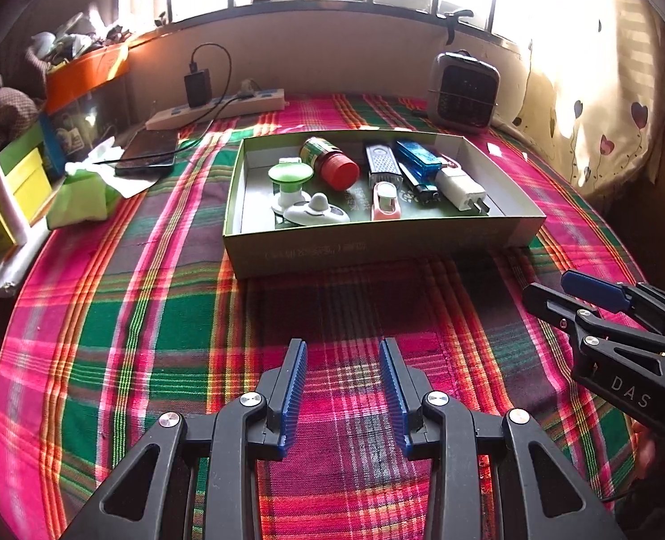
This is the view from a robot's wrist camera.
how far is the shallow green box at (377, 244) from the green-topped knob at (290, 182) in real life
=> Around 76 millimeters
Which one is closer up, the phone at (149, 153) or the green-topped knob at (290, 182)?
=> The green-topped knob
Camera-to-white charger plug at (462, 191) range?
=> Around 212 millimeters
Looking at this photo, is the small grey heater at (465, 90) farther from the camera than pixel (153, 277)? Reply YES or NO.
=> YES
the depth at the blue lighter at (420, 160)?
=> Around 232 millimeters
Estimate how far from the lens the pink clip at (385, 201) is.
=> Around 189 millimeters
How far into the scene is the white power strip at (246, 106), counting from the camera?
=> Around 388 millimeters
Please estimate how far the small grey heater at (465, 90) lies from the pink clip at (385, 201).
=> Around 325 millimeters
